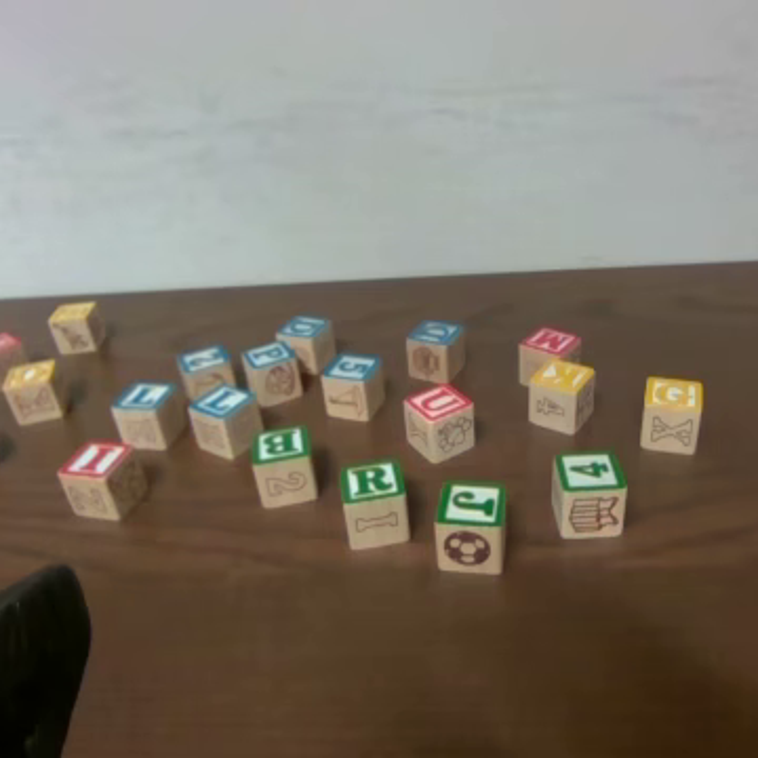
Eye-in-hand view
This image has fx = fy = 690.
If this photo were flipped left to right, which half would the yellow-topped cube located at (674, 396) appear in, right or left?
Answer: Left
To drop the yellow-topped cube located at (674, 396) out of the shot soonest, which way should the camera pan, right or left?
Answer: Left
